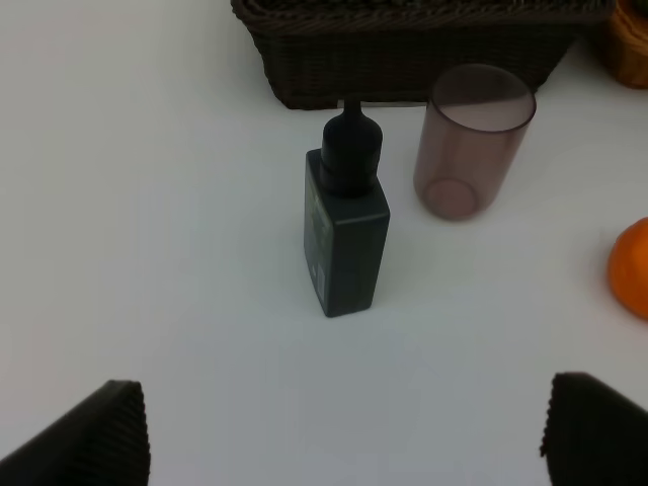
Operator: For a person standing where the camera is and facing the same way, which hand, left or right, is farther from the cup?
Robot: left
Operator: If this photo were flipped top-to-bottom, which side of the cup would the pump bottle located at 346,238 be on: left or right?
Robot: left
